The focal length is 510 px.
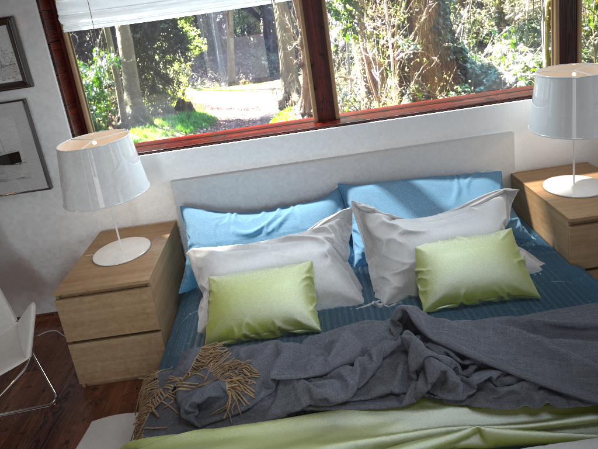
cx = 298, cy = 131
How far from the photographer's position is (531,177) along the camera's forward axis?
2.71 m

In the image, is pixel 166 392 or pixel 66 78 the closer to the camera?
pixel 166 392

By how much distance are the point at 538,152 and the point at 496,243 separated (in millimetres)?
902

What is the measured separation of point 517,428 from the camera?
1.44 m

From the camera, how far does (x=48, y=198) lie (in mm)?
2792

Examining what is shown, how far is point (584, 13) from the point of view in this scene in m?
2.76

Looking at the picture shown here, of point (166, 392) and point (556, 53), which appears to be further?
point (556, 53)

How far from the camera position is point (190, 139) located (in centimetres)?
287

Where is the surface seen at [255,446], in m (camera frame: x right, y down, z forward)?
(-0.13, 0.92, 1.50)

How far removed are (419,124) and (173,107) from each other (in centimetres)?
135

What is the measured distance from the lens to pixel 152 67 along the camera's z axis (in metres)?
2.76

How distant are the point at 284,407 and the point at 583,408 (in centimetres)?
88

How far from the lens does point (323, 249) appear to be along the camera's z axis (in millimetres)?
2296

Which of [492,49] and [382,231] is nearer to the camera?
[382,231]

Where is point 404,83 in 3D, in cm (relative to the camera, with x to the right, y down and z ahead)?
(59, -27, 283)

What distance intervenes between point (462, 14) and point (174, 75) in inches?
62.7

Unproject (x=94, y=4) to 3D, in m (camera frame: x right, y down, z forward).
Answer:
(-1.05, -0.65, 2.62)

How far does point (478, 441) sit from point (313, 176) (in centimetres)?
153

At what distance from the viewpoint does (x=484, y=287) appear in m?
2.04

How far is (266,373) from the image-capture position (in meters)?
1.75

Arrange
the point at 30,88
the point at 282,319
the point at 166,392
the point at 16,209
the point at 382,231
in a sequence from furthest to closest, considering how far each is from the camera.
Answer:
the point at 16,209
the point at 30,88
the point at 382,231
the point at 282,319
the point at 166,392

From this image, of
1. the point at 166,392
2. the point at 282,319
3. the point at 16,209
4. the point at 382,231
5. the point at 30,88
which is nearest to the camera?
the point at 166,392

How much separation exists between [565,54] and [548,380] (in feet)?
6.23
